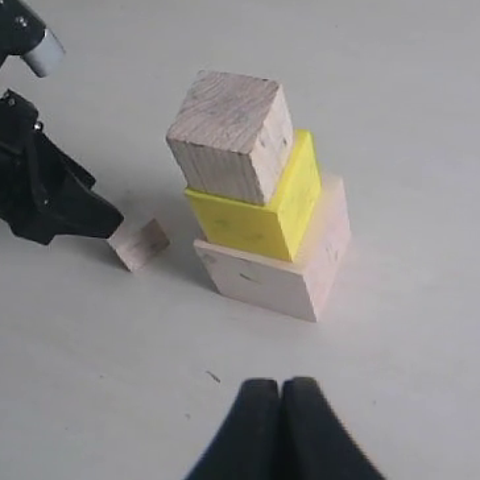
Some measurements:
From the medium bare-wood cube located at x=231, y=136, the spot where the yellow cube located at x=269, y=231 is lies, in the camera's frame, 19 millimeters to the right, 47 millimeters down and 55 millimeters forward.
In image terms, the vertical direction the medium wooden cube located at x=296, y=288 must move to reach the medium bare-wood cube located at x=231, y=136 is up.
